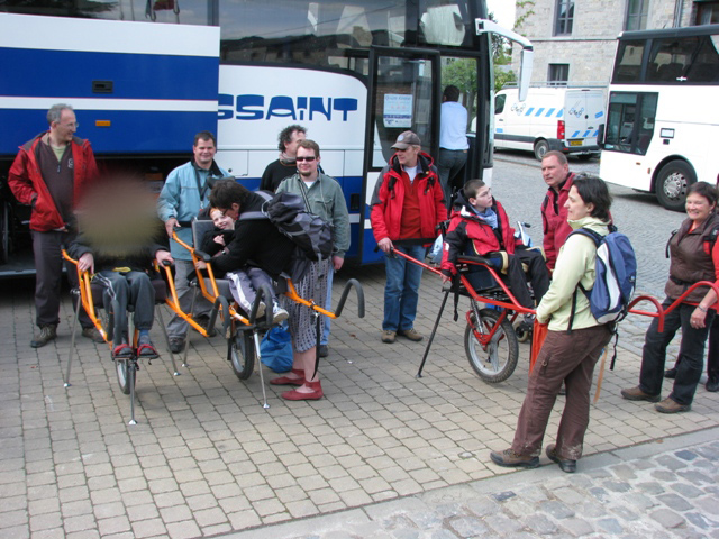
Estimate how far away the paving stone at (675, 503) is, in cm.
429.1
